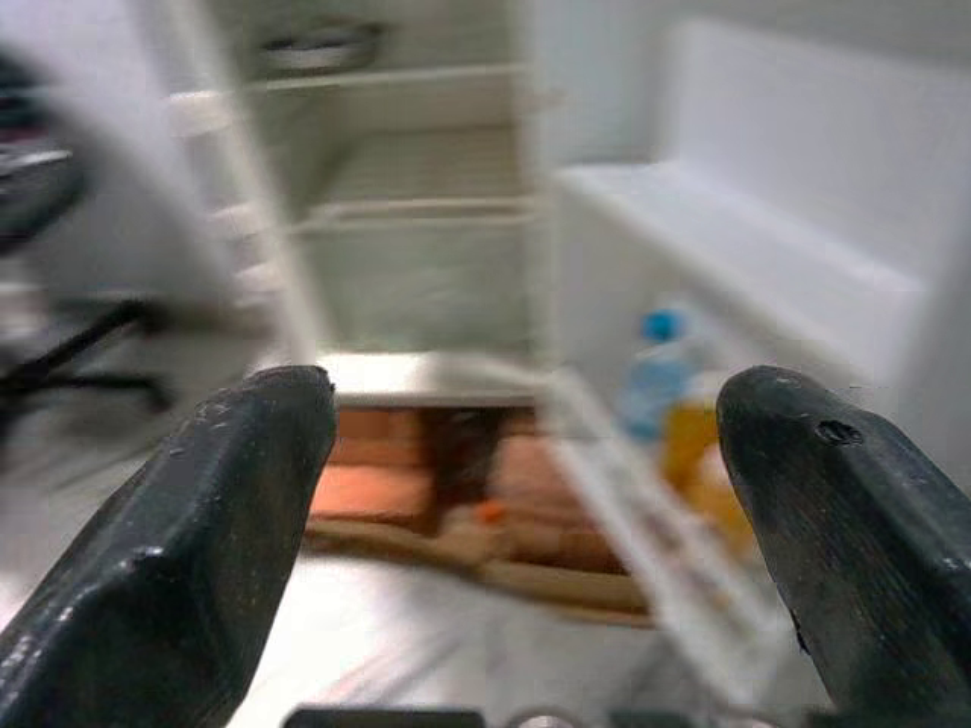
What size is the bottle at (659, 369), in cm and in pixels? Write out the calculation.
Physical size ≈ 11.5 cm
Opposite edges: (638, 440), (677, 314)
Apparent size = sqrt((677 - 638)^2 + (440 - 314)^2) = 132 px
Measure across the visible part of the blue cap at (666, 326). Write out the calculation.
Physical size ≈ 3.2 cm
Opposite edges: (641, 326), (681, 326)
Apparent size = 681 - 641 = 40 px
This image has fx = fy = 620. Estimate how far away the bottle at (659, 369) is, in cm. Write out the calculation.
Distance from the camera = focal length * physical size / apparent size = 620 * 11.5 / 132 = 54.0 cm
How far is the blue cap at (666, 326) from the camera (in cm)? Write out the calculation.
Distance from the camera = focal length * physical size / apparent size = 620 * 3.2 / 40 = 49.6 cm
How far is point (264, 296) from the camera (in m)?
0.783
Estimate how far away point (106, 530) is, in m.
0.059
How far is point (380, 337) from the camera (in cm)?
89.8
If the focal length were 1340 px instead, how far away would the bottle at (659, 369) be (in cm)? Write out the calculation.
Distance from the camera = focal length * physical size / apparent size = 1340 * 11.5 / 132 = 116.7 cm
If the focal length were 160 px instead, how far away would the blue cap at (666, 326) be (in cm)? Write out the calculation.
Distance from the camera = focal length * physical size / apparent size = 160 * 3.2 / 40 = 12.8 cm
